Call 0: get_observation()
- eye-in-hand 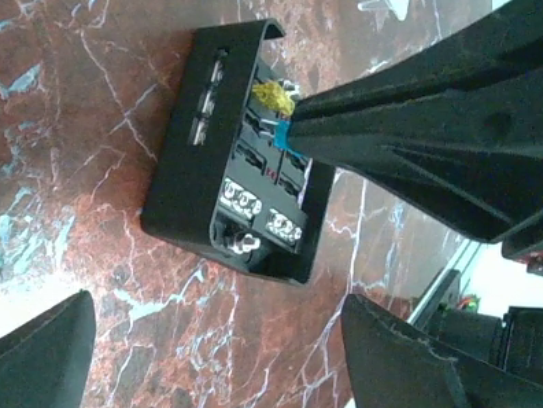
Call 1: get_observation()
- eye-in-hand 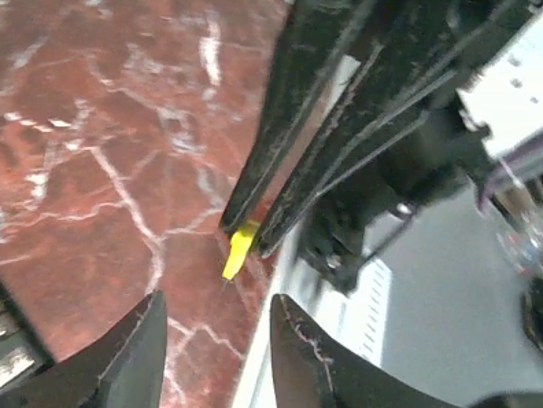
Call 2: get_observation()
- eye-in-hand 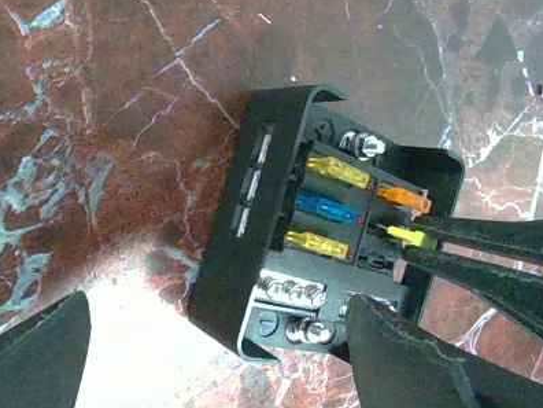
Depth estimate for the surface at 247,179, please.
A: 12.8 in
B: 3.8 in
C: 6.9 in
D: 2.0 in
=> C
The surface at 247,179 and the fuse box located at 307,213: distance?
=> 0.9 in.
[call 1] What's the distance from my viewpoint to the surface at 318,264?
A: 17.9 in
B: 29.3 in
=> A
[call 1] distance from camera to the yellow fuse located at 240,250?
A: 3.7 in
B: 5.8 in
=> B
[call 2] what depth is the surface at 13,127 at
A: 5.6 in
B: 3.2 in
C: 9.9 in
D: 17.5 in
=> A
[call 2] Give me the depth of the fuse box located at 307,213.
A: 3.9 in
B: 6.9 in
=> B
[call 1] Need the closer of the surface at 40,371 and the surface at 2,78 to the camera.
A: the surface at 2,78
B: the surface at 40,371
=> B
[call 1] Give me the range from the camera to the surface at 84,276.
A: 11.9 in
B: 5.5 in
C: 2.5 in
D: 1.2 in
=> A
